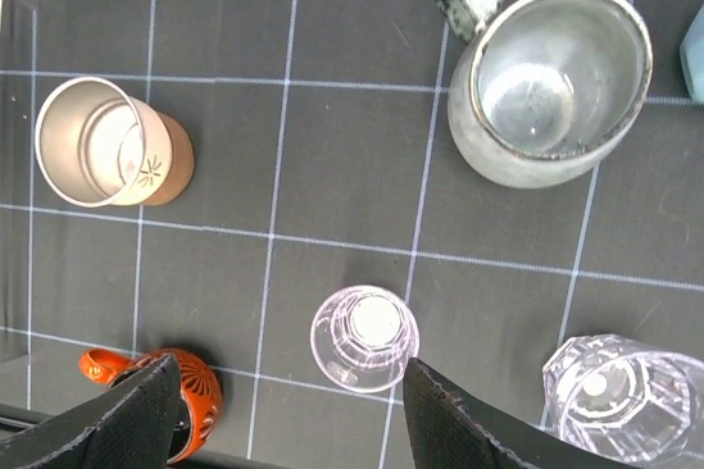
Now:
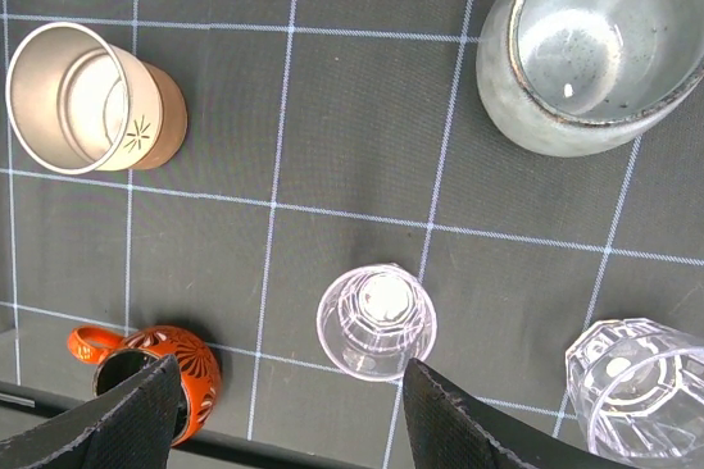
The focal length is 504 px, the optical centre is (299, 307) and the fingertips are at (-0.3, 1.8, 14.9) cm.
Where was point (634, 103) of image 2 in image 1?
[586, 141]
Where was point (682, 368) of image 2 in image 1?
[650, 380]
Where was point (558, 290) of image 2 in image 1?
[533, 309]
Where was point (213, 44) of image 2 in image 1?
[217, 95]
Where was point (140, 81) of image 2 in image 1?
[153, 126]
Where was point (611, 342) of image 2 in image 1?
[583, 357]
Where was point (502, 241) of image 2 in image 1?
[479, 266]
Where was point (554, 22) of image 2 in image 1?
[515, 75]
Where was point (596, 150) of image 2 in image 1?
[555, 181]
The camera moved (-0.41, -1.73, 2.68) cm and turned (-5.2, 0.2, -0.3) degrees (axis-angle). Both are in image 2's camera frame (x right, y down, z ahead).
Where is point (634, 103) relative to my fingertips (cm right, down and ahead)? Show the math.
In image 1: (586, 141)
Lens distortion: small
Corrected for the turn = (586, 141) rotated by (5.2, -0.2, 0.3) degrees = (595, 91)
Shift in x = 595 - 634 = -39 px
Pixels from centre = 595 - 299 = 296 px
Depth = (focal length * move right - pixels from centre * move ahead) / shift = (504 * (-0.41) - 296 * 2.68) / (-39) = (-206.64 - 793.28) / (-39) = -999.92 / (-39) = 25.6 cm
Right of the camera: about 17.3 cm
Down from the camera: about -10.5 cm
From the fingertips = (right, down, depth) - fingertips = (17.3, -10.5, 25.6) - (-0.3, 1.8, 14.9) = (17.6, -12.3, 10.7) cm
Between the fingers? no
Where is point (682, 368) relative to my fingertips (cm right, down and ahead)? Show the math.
In image 1: (650, 380)
Lens distortion: small
Corrected for the turn = (650, 380) rotated by (5.2, -0.2, 0.3) degrees = (644, 335)
Shift in x = 644 - 682 = -38 px
Pixels from centre = 644 - 299 = 345 px
Depth = (focal length * move right - pixels from centre * move ahead) / shift = (504 * (-0.41) - 345 * 2.68) / (-38) = (-206.64 - 924.6) / (-38) = -1131.24 / (-38) = 29.8 cm
Right of the camera: about 23.0 cm
Down from the camera: about 3.7 cm
From the fingertips = (right, down, depth) - fingertips = (23.0, 3.7, 29.8) - (-0.3, 1.8, 14.9) = (23.3, 1.9, 14.9) cm
Between the fingers? no
